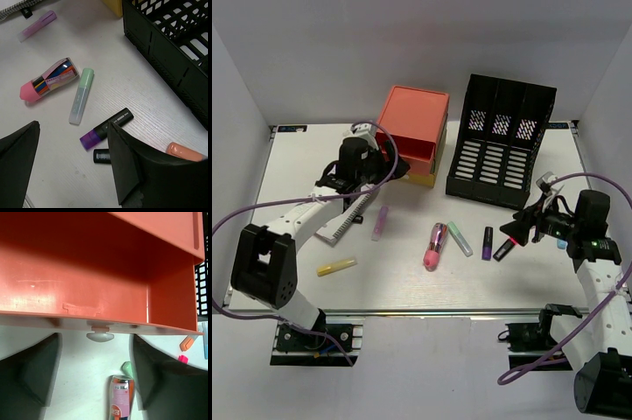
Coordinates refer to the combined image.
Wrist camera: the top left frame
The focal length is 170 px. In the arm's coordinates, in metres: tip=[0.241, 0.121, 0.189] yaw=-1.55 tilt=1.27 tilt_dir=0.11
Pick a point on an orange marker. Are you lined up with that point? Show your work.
Orange marker: pixel (184, 151)
Spot straight below the gripper: (101, 149)
Error right in the image ≈ 0.128 m
Error up in the image ≈ -0.009 m
Image right, in the arm's axes = (cos(yaw), sin(yaw)) = (cos(-1.55), sin(-1.55)) = (0.021, -1.000)
Image up, in the arm's axes = (-sin(yaw), cos(yaw)) = (1.000, 0.021)
Move = error right * image right + error up * image up = 0.128 * (0.021, -1.000) + (-0.009) * (1.000, 0.021) = (-0.006, -0.128) m
Target = tip + move = (0.241, 0.121) + (-0.006, -0.128) = (0.235, -0.007) m
Length of the move = sqrt((-0.006)^2 + (-0.128)^2) = 0.128 m
Lined up (within 0.02 m)? 0.128 >= 0.02, so no
